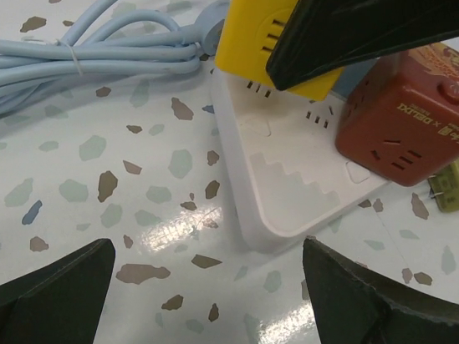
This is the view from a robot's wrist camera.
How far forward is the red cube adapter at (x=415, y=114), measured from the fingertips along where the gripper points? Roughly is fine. To be level with the red cube adapter at (x=415, y=114), the gripper must still advance 5 centimeters.
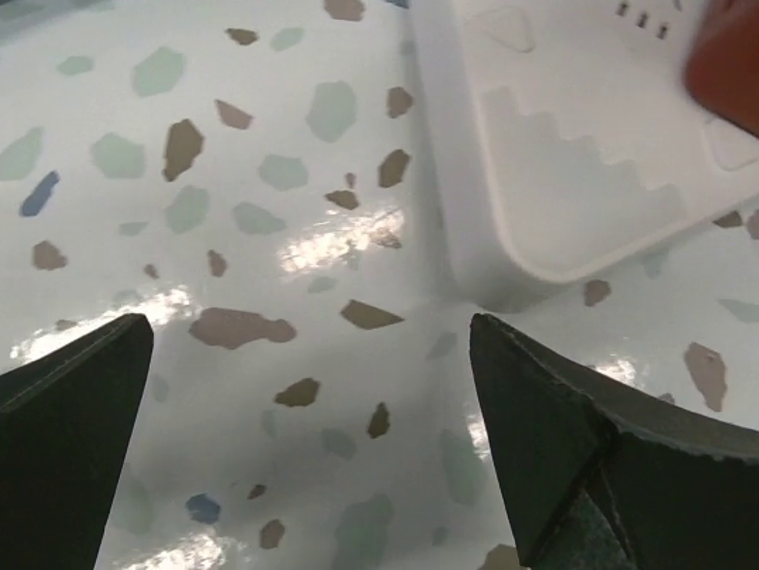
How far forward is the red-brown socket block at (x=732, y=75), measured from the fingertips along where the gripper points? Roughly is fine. To be level with the red-brown socket block at (x=732, y=75), the gripper must still advance 3 centimeters.
